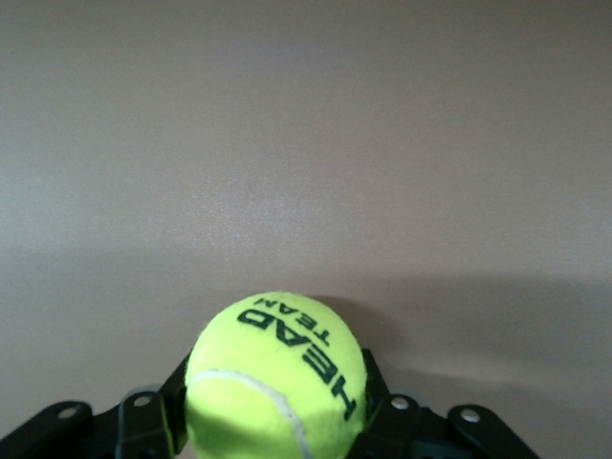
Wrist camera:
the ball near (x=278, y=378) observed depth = 0.110 m.
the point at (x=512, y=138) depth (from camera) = 0.158 m.
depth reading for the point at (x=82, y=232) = 0.195 m.
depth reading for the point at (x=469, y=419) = 0.103 m.
